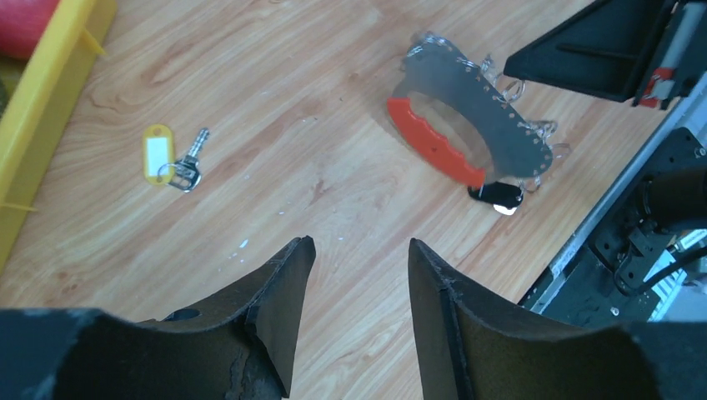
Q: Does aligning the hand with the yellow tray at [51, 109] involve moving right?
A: no
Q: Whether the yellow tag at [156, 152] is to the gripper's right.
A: no
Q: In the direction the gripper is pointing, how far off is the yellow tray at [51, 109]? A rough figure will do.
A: 12 cm
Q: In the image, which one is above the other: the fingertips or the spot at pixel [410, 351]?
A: the fingertips
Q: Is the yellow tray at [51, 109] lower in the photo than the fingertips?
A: no
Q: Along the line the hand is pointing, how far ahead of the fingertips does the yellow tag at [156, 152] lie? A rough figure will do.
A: 12 cm
